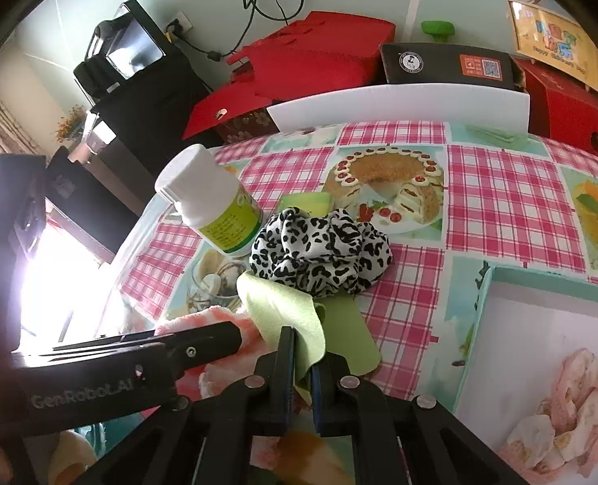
Next, the distance between the spot at column 197, row 95 and the checked-cloth counter @ column 503, row 194. Somewhere around 75.3 centimetres.
Next, the distance between the black-and-white leopard-print fabric scrunchie @ column 318, row 250 and the flat lime-green cloth @ column 289, row 310. Somewhere around 3.7 centimetres.
Next, the distance between the spot at column 88, row 282 and the spot at column 264, row 208. Somewhere around 214.1 centimetres.
Next, the distance between the spot at column 304, row 206 and the spot at column 399, row 199. Somewhere around 7.7 centimetres.
Next, the distance between the spot at column 455, row 342 and the spot at column 177, row 72. Somewhere around 80.9 centimetres.
does the flat lime-green cloth @ column 289, row 310 exceed 6.4 centimetres in distance from the camera
Answer yes or no. Yes
Need depth of the black-and-white leopard-print fabric scrunchie @ column 318, row 250 from the camera. It's roughly 13.2 centimetres from the lens.
How much depth separates the spot at column 455, row 342 from the spot at column 177, row 72? Looks like 41.2 centimetres.
